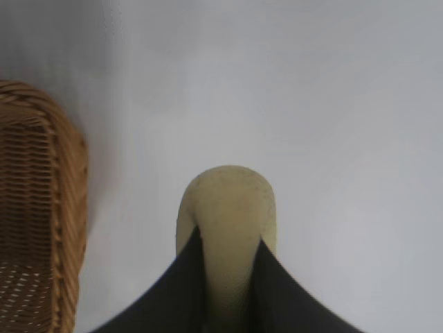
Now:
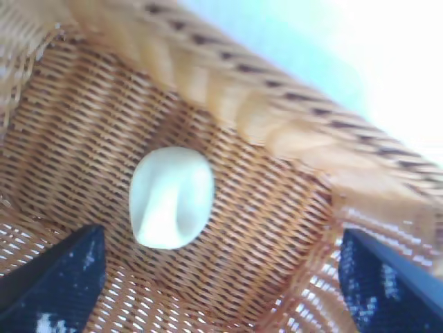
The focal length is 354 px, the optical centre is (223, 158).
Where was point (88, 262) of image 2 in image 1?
on the gripper
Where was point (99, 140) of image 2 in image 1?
out of view
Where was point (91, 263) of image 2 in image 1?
on the gripper
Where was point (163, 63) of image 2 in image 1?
out of view
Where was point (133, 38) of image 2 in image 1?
out of view
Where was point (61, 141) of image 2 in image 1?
out of view
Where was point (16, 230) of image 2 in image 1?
out of view
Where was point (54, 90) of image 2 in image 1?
out of view
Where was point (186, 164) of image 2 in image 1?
out of view
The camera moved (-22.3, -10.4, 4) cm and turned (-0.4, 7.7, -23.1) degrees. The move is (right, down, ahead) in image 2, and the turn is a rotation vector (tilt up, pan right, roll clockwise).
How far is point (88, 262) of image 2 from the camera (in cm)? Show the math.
Match in image 1: it moves with the camera, so can't triangulate
Depth by eye ≈ 10.6 cm
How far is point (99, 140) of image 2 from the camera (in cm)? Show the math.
Match in image 1: out of view, so can't triangulate
Depth by eye ≈ 23.2 cm
